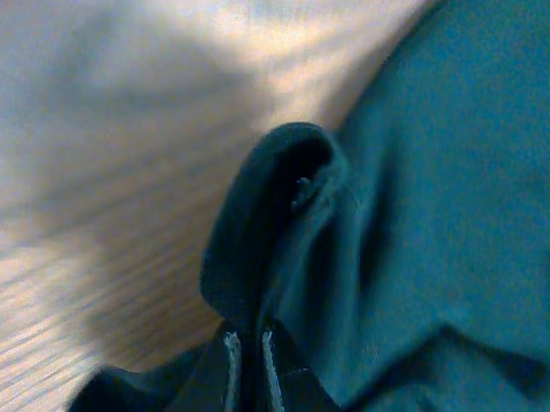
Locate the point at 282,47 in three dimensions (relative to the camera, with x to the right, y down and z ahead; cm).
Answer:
(0.3, -7.0, 16.4)

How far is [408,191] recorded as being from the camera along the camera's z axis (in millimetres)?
172

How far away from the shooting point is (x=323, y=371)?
0.531ft

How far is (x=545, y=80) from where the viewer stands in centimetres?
18.4

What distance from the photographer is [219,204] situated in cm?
16.0

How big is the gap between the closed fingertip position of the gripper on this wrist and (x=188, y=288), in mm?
69

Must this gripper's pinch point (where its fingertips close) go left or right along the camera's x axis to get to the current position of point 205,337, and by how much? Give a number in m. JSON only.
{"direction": "left", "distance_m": 0.023}

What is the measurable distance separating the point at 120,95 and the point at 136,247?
65 mm

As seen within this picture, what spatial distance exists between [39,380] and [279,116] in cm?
15.1

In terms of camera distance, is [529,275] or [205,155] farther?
[529,275]

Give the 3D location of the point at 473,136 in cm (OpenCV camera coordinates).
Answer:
(9.3, -3.3, 18.0)

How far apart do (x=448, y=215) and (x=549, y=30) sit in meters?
0.10

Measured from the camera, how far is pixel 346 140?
0.540ft

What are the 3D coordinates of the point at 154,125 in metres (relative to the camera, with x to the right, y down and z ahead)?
(-0.051, -0.034, 0.155)

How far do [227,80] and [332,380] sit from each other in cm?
13.8

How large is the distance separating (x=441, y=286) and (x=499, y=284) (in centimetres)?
3.0

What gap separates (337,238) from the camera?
16.1cm

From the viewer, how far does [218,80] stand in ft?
0.52

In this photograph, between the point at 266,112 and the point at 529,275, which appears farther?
the point at 529,275

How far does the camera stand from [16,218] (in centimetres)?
14.6

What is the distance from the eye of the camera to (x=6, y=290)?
0.478 ft

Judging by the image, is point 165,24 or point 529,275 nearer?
point 165,24

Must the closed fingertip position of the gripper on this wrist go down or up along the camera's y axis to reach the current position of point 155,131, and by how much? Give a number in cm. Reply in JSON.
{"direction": "up", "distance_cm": 6.6}

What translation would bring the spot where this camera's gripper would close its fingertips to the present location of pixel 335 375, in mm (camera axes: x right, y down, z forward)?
(33, 40, 68)

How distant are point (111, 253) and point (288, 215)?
0.08m
